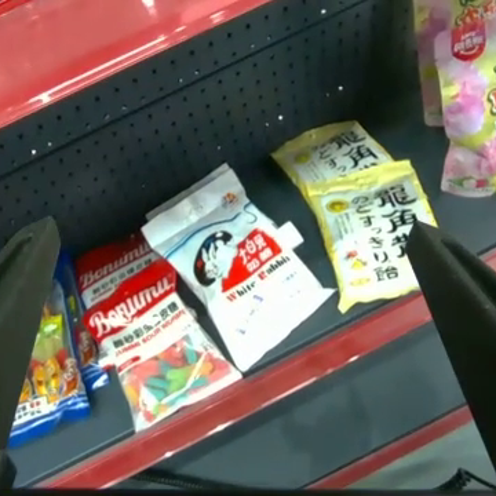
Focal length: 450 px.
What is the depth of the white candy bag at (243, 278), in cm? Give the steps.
True size ≈ 20.9 cm
Edges: (178, 201), (288, 332)
Size in the image = √((288 - 178)² + (332 - 201)²) = 171 px
Depth = focal length · true size / size in the image = 450 · 20.9 / 171 = 55.0 cm
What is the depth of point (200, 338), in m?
0.502
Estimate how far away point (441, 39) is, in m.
0.447
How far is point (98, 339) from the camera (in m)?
0.521
